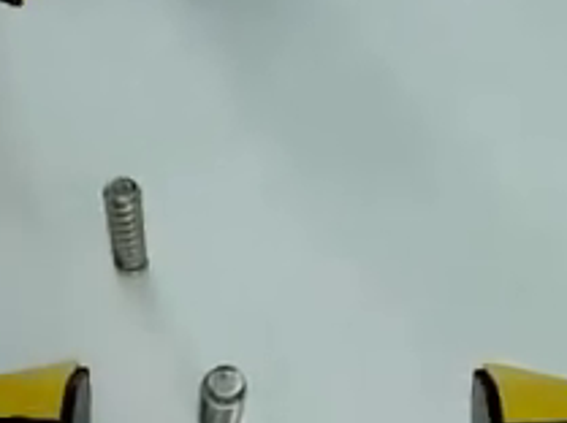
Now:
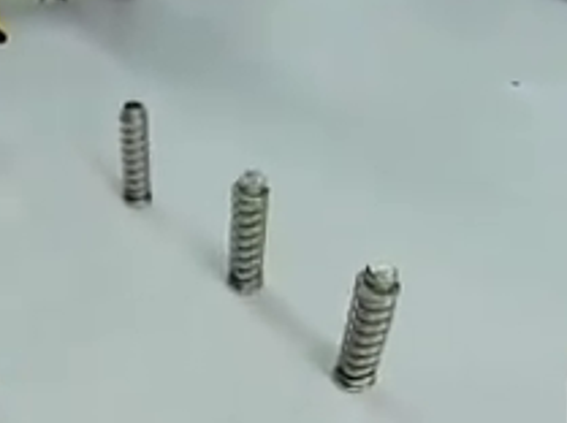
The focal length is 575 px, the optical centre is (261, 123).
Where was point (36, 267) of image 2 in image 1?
[1, 339]
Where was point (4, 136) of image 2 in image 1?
[11, 112]
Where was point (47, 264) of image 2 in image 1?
[12, 339]
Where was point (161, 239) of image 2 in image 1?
[142, 328]
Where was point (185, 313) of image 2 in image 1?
out of view
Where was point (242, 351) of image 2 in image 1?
out of view
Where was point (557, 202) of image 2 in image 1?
out of view
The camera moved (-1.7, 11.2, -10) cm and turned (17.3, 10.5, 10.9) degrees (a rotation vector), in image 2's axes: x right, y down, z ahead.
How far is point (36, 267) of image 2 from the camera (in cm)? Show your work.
Match in image 1: (1, 339)
Lens distortion: too large to triangulate
Depth ≈ 26.4 cm
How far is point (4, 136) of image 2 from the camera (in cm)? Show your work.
Match in image 1: (11, 112)
Lens distortion: too large to triangulate
Depth ≈ 38.2 cm
